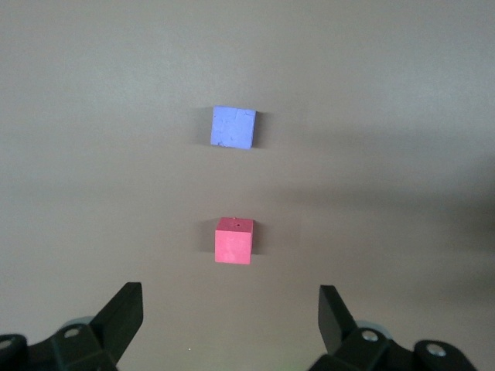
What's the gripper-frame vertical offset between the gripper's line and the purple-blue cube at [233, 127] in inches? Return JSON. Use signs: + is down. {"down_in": -5.0}
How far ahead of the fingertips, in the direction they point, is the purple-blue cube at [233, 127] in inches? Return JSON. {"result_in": 11.8}
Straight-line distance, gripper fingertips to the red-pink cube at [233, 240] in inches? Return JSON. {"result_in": 13.2}
